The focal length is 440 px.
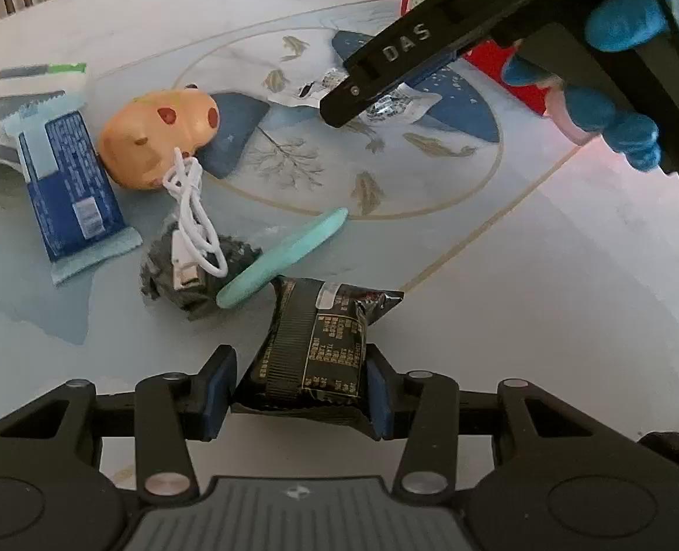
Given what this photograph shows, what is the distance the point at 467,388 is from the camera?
0.179m

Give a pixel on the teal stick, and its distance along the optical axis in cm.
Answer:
(284, 256), 19.0 cm

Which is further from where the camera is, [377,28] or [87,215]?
[377,28]

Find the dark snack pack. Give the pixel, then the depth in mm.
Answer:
(313, 352), 134 mm

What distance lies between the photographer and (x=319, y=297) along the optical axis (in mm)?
150

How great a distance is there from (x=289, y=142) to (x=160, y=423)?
21.0 cm

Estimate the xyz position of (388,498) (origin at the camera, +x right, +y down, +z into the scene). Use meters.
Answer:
(0.008, 0.033, 0.060)

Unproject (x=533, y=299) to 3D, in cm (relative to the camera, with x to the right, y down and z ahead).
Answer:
(10.0, 1.3, 21.0)

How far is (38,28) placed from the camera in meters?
0.344

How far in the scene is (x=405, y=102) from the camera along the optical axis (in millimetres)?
289

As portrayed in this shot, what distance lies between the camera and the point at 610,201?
26.9cm

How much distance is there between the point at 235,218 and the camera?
217mm

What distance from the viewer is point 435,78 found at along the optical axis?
0.327 m

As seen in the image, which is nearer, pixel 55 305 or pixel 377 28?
pixel 55 305

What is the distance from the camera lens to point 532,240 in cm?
23.4

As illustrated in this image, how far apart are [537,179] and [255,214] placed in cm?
18.5

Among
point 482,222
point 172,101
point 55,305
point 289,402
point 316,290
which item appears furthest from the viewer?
point 482,222

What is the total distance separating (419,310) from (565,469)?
138 millimetres

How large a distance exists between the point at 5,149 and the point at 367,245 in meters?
0.200
